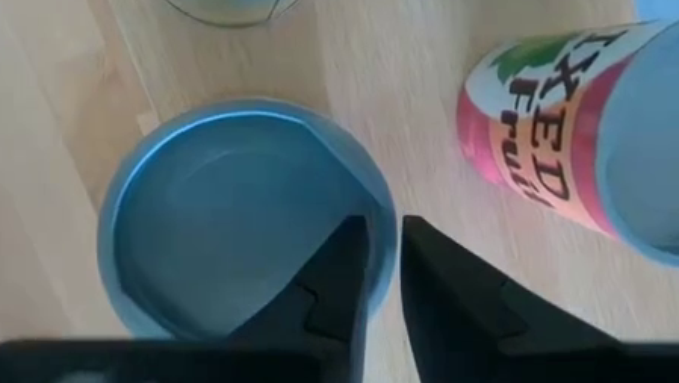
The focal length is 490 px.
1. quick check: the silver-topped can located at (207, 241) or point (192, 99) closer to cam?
The silver-topped can located at (207, 241)
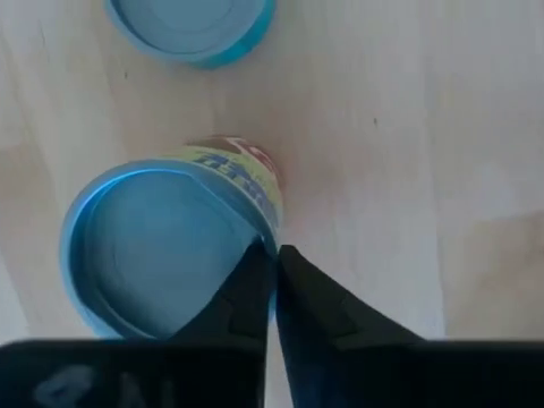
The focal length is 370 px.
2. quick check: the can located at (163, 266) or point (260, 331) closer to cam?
Point (260, 331)
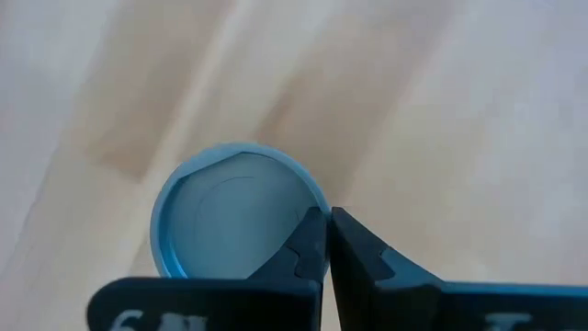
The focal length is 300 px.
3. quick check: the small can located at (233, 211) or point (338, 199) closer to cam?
The small can located at (233, 211)
